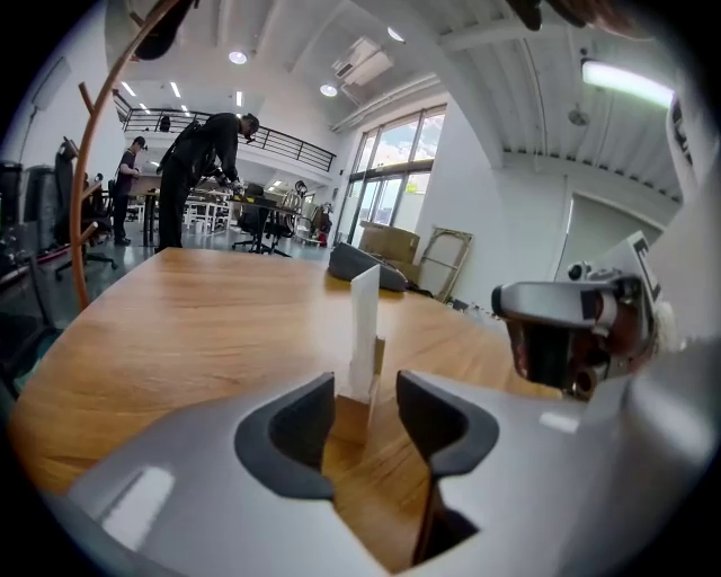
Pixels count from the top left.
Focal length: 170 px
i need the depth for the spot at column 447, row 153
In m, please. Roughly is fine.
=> 2.4
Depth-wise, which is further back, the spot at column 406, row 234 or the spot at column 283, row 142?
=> spot at column 283, row 142
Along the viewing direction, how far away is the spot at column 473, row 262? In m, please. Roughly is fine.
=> 2.2
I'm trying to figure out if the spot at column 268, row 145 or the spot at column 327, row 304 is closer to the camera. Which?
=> spot at column 327, row 304
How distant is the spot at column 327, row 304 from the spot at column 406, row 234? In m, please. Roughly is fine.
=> 2.2
